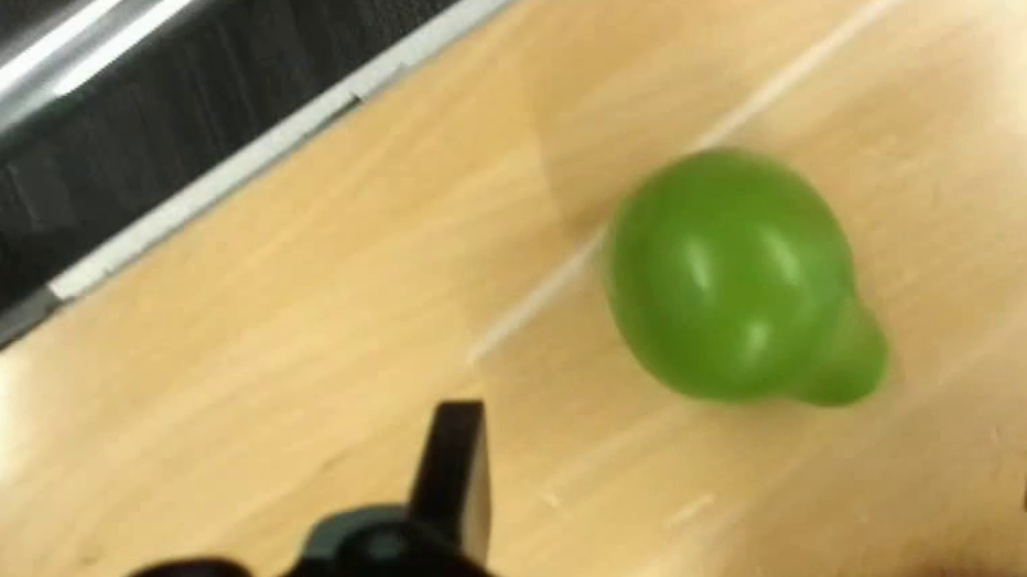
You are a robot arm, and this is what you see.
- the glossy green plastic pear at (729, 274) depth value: 22.9 centimeters
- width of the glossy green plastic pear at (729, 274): 6.1 centimeters
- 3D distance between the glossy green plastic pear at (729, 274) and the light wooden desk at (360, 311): 11.7 centimeters
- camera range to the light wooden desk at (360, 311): 28.8 centimeters
